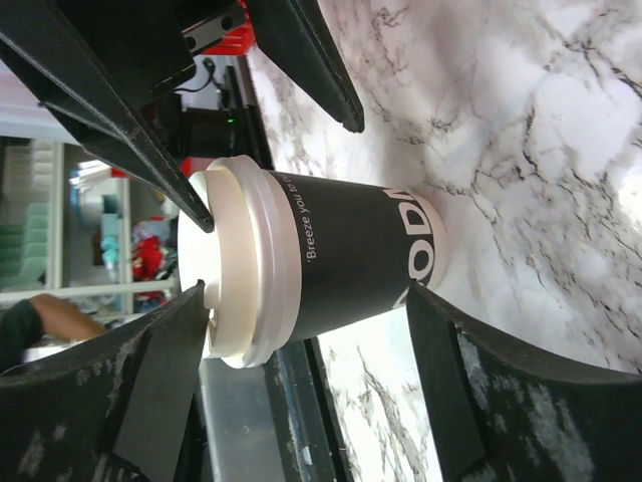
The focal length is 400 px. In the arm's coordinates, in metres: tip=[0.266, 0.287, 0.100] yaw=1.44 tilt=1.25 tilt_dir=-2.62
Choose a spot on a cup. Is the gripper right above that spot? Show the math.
Cup: pixel (306, 256)
Going straight down, the gripper lands at: (471, 280)
Error right in the picture ≈ -0.005 m
Error up in the picture ≈ 0.014 m
Picture right, in the arm's axes = (cos(yaw), sin(yaw)) = (cos(1.44), sin(1.44)) = (0.130, 0.991)
Picture up, in the arm's axes = (-sin(yaw), cos(yaw)) = (-0.991, 0.130)
Move = error right · picture right + error up · picture up = -0.005 · (0.130, 0.991) + 0.014 · (-0.991, 0.130) = (-0.015, -0.003) m
Goal = tip + move = (0.266, 0.287) + (-0.015, -0.003) = (0.251, 0.284) m
Length of the move = √((-0.015)² + (-0.003)²) = 0.015 m
Lined up (within 0.02 m)? 0.015 < 0.02, so yes
